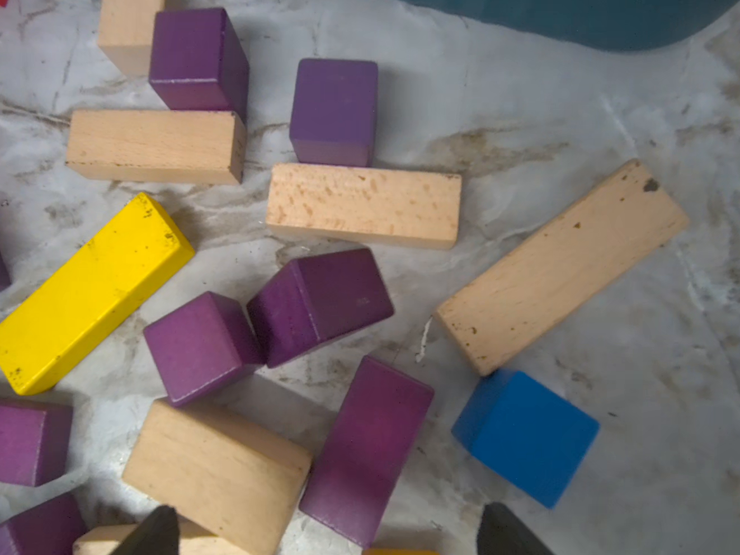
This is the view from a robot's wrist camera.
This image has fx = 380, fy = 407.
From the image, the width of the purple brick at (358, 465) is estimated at 28 mm.
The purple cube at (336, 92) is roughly 30 mm across.
